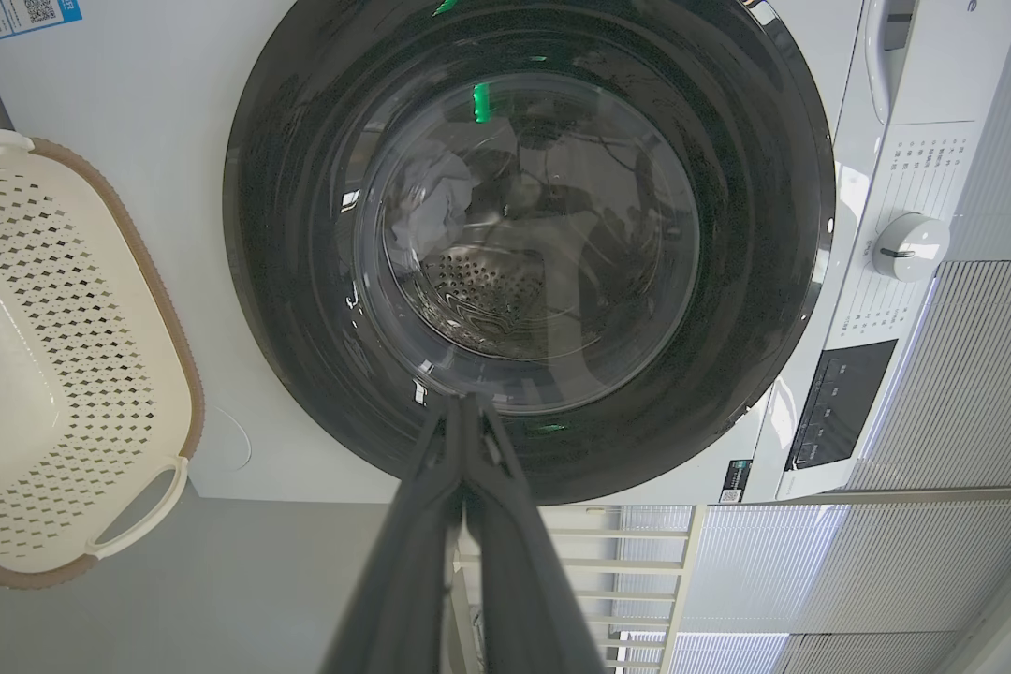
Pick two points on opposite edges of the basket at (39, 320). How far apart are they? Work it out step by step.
Actual size ≈ 29.4 cm
Edge pixels: (39, 140), (39, 586)
Size in pixels = 586 - 140 = 446 px
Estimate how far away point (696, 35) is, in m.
0.275
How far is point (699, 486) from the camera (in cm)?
46.4
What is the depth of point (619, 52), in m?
0.299
